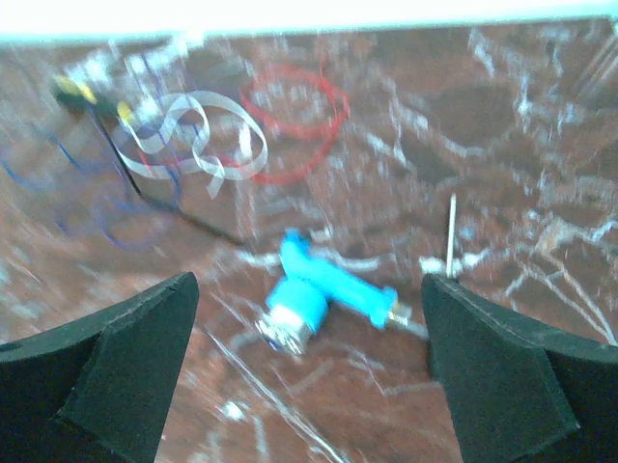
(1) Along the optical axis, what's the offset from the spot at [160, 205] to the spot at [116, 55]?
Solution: 0.085 metres more distance.
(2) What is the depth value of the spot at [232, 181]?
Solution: The depth is 0.334 metres.
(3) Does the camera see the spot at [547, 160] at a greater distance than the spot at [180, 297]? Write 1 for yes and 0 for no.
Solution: 1
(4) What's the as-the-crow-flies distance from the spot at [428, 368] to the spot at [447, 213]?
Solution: My estimate is 0.123 metres.
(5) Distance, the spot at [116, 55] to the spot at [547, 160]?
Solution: About 0.449 metres, straight-line.
